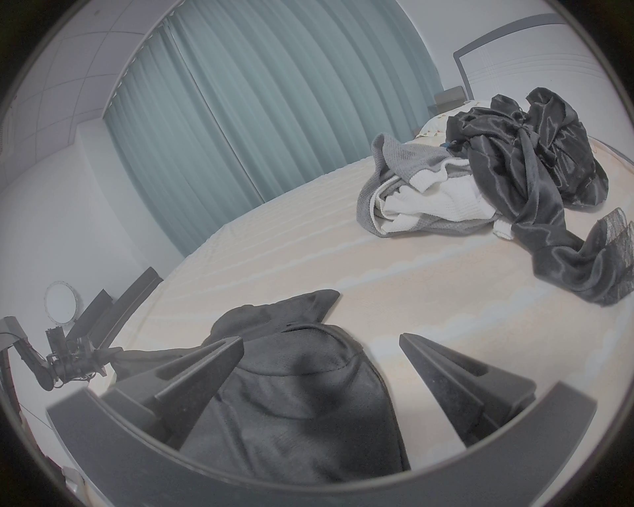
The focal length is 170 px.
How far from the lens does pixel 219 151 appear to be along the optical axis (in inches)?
46.41

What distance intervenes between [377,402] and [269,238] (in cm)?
42.1

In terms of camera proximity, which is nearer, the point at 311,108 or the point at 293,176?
the point at 311,108

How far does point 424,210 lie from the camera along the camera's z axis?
0.159 metres

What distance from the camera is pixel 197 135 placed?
108.3cm

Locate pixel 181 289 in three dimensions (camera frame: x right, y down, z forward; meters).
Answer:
(-0.468, 0.123, 0.486)

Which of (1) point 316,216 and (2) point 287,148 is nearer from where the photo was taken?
(1) point 316,216

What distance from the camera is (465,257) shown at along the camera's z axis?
13.1 centimetres

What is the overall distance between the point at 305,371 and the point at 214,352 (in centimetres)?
6.6

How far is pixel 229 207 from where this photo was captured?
1471mm

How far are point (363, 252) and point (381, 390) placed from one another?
0.159 metres

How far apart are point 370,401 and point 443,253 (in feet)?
0.487

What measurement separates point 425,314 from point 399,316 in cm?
2.1

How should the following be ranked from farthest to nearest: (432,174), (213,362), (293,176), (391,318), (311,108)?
1. (293,176)
2. (311,108)
3. (432,174)
4. (391,318)
5. (213,362)

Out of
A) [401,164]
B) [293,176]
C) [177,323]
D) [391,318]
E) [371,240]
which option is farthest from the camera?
[293,176]

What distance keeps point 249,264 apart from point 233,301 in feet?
0.377

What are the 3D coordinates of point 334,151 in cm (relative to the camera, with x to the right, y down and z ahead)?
(13.0, -79.4, 120.4)

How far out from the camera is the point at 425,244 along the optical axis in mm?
172

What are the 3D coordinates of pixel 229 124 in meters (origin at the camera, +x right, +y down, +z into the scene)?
(-0.712, -1.045, 1.084)

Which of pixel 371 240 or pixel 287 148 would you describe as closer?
pixel 371 240

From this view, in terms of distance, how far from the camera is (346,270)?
0.199m

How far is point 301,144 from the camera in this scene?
3.893 ft

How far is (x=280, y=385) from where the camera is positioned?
0.348 ft
